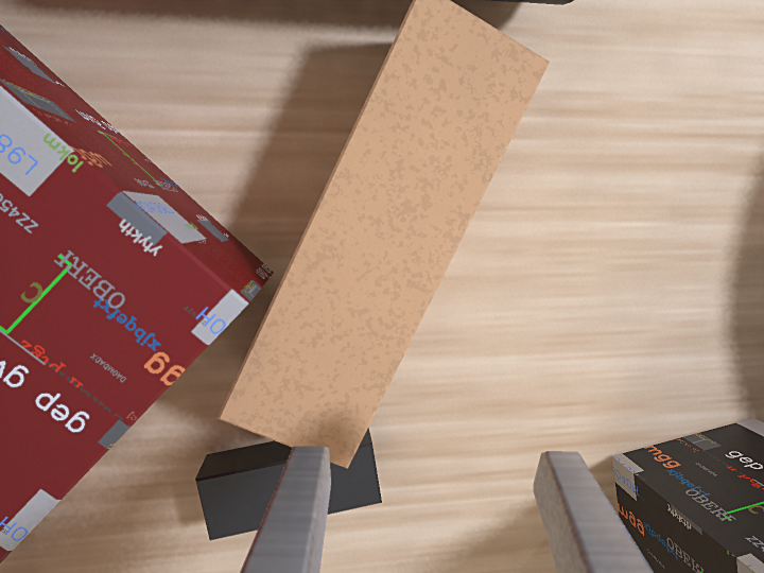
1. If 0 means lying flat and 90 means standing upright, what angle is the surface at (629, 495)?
90 deg
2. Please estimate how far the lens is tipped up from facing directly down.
11 deg
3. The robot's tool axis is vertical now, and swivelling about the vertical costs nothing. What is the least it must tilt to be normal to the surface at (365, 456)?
0 deg
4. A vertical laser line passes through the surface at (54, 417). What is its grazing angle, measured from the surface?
90 deg
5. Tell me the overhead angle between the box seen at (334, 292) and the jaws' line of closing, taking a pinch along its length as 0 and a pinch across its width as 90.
65 deg
